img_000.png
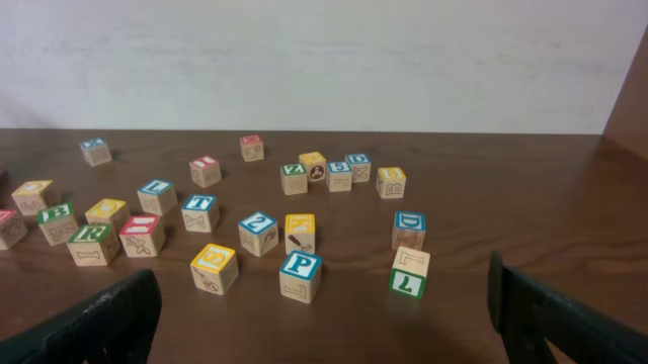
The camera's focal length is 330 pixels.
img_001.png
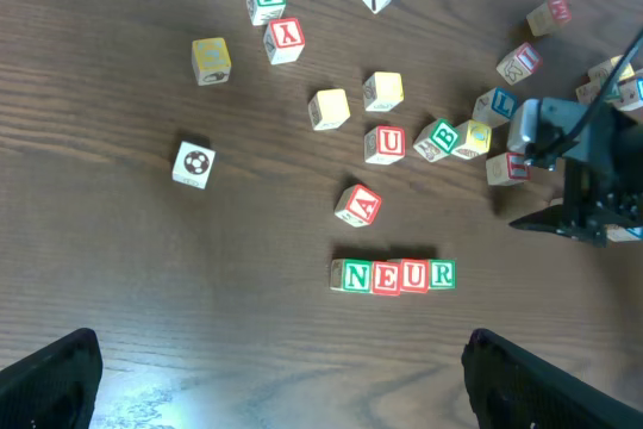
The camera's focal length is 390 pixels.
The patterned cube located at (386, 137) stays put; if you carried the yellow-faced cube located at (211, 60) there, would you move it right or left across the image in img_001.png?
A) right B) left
A) right
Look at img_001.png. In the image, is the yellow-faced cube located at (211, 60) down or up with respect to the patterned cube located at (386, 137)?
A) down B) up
B) up
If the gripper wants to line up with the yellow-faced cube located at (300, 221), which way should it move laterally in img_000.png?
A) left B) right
A) left
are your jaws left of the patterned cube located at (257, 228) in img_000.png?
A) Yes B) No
B) No
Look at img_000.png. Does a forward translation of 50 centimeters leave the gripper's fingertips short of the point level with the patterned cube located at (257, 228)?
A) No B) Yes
A) No
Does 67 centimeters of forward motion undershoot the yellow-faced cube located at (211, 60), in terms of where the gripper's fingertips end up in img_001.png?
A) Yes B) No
B) No
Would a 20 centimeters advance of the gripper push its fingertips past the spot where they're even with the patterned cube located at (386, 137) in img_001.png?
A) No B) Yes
A) No
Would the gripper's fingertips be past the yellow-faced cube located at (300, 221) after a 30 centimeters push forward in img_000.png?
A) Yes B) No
A) Yes
